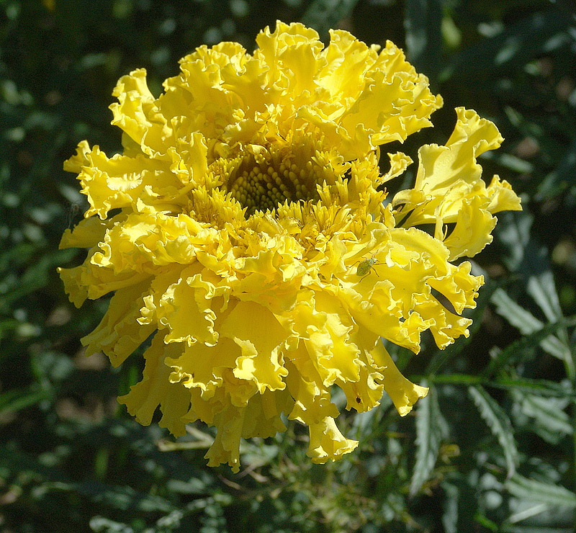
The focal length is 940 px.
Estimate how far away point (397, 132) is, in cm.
15.9
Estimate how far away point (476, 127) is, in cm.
16.4
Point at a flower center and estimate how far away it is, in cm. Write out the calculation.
Location: (273, 184)
Endpoints: (228, 189), (316, 180)
Apparent size = sqrt((316 - 228)**2 + (189 - 180)**2) = 88 px
True size ~ 1.6 cm
Distance = focal length * true size / apparent size = 940 * 1.6 / 88 = 17.1 cm
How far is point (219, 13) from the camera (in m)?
0.242
